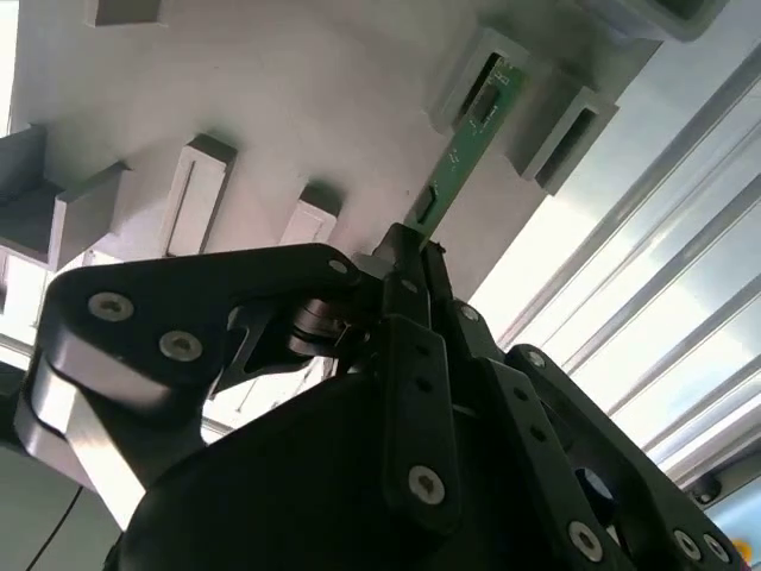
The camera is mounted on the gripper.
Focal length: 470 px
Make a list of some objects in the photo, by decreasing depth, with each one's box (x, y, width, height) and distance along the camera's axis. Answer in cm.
- white rectangular block: [281, 199, 56, 46], 19.2 cm
- white rectangular block: [159, 136, 76, 120], 18.1 cm
- gray plastic slotted block: [429, 25, 188, 170], 15.9 cm

